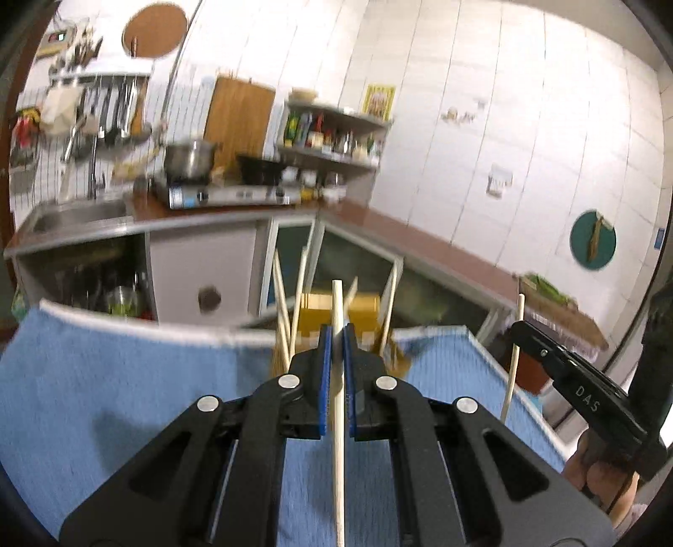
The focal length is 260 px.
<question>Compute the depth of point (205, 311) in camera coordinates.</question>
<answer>Around 46.6 inches</answer>
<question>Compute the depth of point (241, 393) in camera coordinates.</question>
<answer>Around 12.6 inches</answer>
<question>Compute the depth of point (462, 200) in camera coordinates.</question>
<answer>Around 56.5 inches</answer>
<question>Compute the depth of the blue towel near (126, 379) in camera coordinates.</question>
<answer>Around 10.0 inches</answer>
